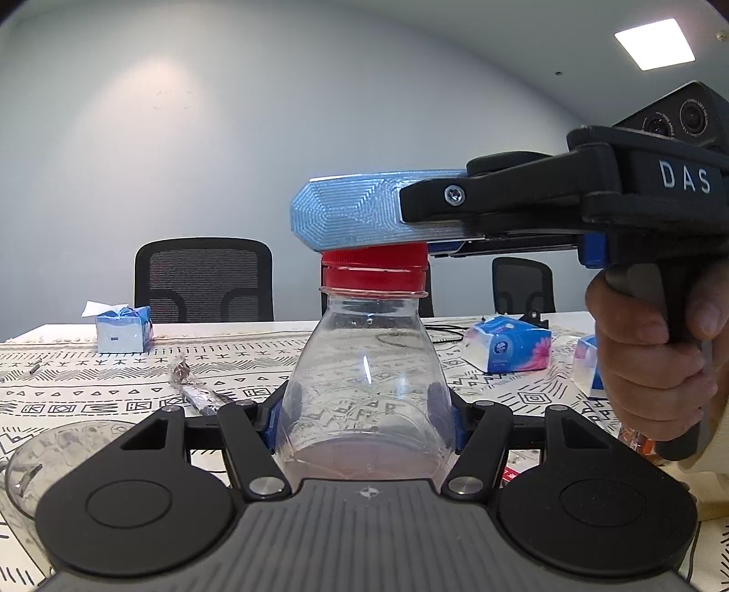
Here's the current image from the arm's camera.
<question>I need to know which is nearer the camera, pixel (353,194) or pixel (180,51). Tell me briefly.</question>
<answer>Looks like pixel (353,194).</answer>
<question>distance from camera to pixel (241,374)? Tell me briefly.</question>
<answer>Looks like 0.47 m.</answer>
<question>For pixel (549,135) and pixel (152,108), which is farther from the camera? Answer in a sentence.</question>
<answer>Pixel (549,135) is more distant.</answer>
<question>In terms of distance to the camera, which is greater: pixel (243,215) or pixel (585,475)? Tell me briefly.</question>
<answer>Farther: pixel (243,215)</answer>
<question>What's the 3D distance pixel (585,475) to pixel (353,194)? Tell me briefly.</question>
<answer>0.09 m</answer>
